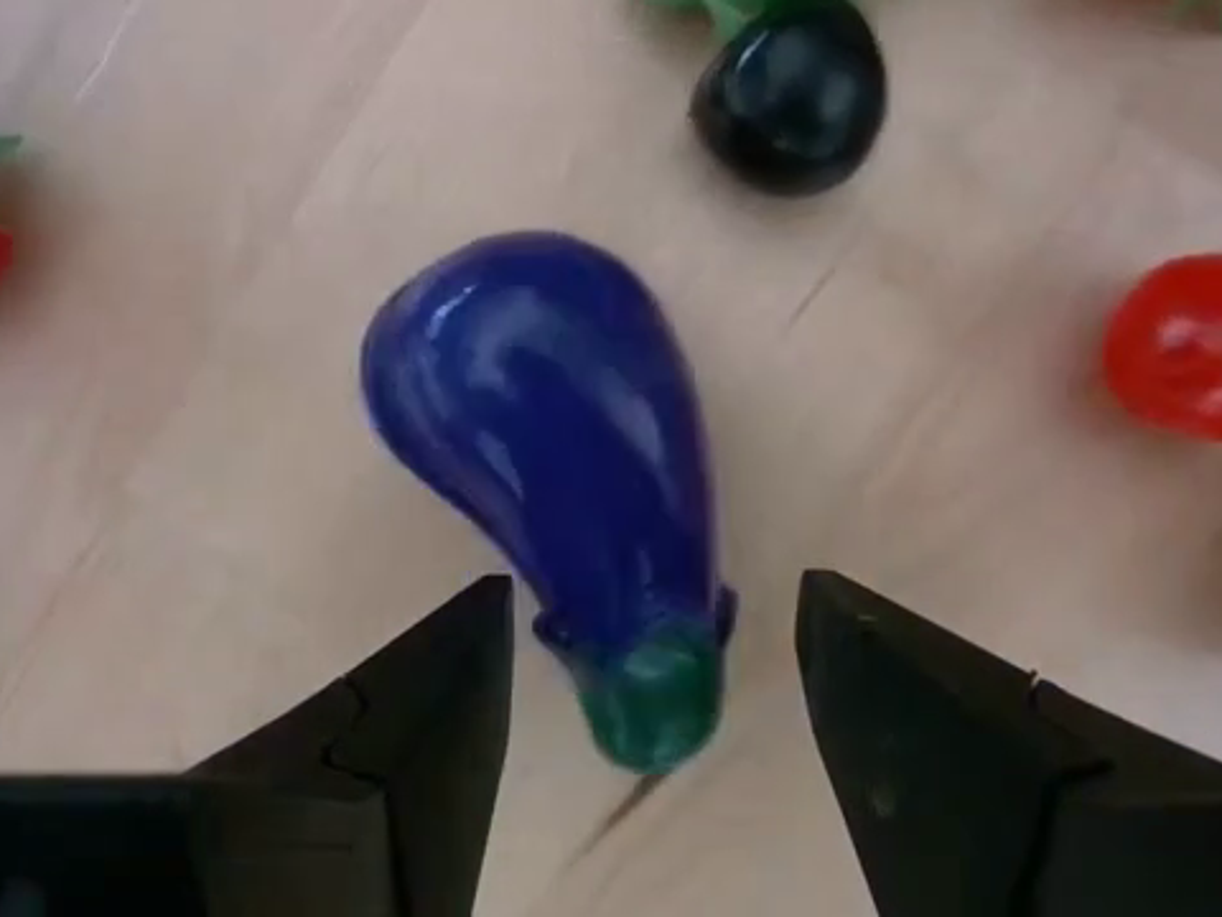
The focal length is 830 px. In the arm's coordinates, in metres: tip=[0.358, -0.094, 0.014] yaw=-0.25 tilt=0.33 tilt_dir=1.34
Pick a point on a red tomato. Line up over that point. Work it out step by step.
Red tomato: at (1210, 345)
Spot straight below the gripper: (636, 611)
Error right in the image ≈ 0.072 m
Error up in the image ≈ 0.035 m
Image right, in the arm's axes = (cos(yaw), sin(yaw)) = (cos(-0.25), sin(-0.25)) = (0.969, -0.247)
Image up, in the arm's axes = (-sin(yaw), cos(yaw)) = (0.247, 0.969)
Move = error right · image right + error up · image up = 0.072 · (0.969, -0.247) + 0.035 · (0.247, 0.969) = (0.078, 0.016) m
Goal = tip + move = (0.358, -0.094) + (0.078, 0.016) = (0.436, -0.078) m
Distance to move = √(0.078² + 0.016²) = 0.080 m
Already lined up (within 0.02 m)? 0.080 ≥ 0.02, so no
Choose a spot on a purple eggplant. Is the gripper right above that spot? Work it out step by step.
Purple eggplant: at (553, 436)
Spot straight below the gripper: (636, 611)
Error right in the image ≈ -0.011 m
Error up in the image ≈ 0.023 m
Image right, in the arm's axes = (cos(yaw), sin(yaw)) = (cos(-0.25), sin(-0.25)) = (0.969, -0.247)
Image up, in the arm's axes = (-sin(yaw), cos(yaw)) = (0.247, 0.969)
Move = error right · image right + error up · image up = -0.011 · (0.969, -0.247) + 0.023 · (0.247, 0.969) = (-0.005, 0.025) m
Goal = tip + move = (0.358, -0.094) + (-0.005, 0.025) = (0.353, -0.069) m
Distance to move = √((-0.005)² + 0.025²) = 0.025 m
Lined up (within 0.02 m)? 0.025 ≥ 0.02, so no
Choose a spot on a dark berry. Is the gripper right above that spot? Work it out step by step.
Dark berry: at (787, 92)
Spot straight below the gripper: (636, 611)
Error right in the image ≈ 0.019 m
Error up in the image ≈ 0.067 m
Image right, in the arm's axes = (cos(yaw), sin(yaw)) = (cos(-0.25), sin(-0.25)) = (0.969, -0.247)
Image up, in the arm's axes = (-sin(yaw), cos(yaw)) = (0.247, 0.969)
Move = error right · image right + error up · image up = 0.019 · (0.969, -0.247) + 0.067 · (0.247, 0.969) = (0.035, 0.060) m
Goal = tip + move = (0.358, -0.094) + (0.035, 0.060) = (0.393, -0.034) m
Distance to move = √(0.035² + 0.060²) = 0.069 m
Lined up (within 0.02 m)? 0.069 ≥ 0.02, so no
